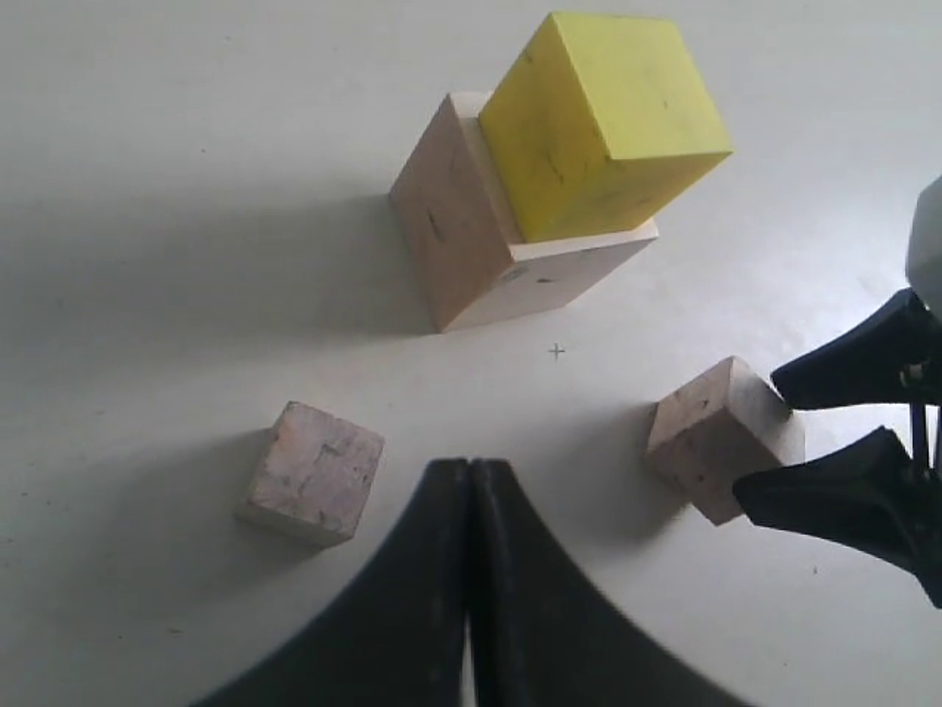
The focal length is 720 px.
- Seen by the camera, which item is not farther right, the small cube at pixel (309, 489) or the yellow cube at pixel (599, 124)? Return JSON.
- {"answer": "the small cube"}
- Which way should I push the yellow cube at pixel (599, 124) to get it farther from the small cube at pixel (309, 489): right or left, from the camera's view? Return JSON.
- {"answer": "right"}
